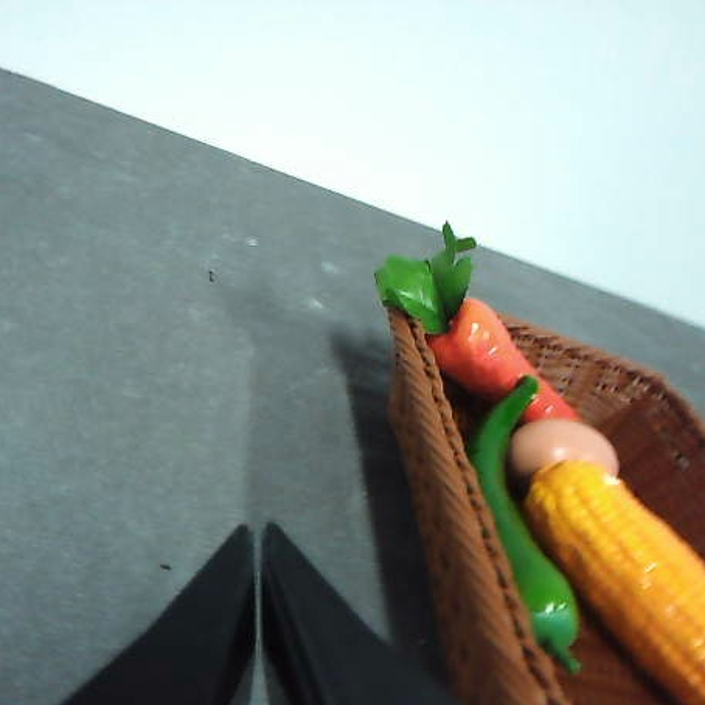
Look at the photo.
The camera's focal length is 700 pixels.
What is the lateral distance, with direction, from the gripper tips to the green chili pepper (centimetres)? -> right 10.6
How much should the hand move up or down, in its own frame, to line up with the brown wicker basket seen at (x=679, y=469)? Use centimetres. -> down 12.1
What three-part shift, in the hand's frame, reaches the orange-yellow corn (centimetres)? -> right 16.0 / down 11.3 / forward 13.2
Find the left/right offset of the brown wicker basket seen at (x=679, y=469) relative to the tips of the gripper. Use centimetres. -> right 23.8
